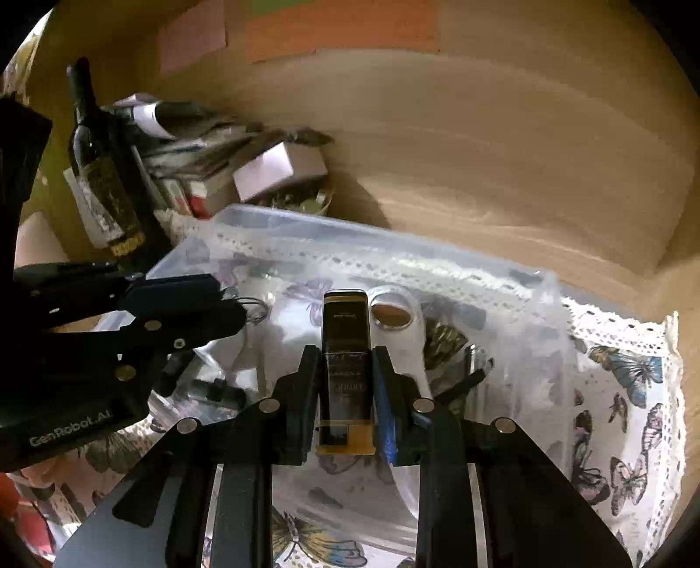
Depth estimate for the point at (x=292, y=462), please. 2.6 in
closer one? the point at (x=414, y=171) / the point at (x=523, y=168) the point at (x=523, y=168)
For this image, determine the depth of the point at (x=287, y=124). 10.3 in
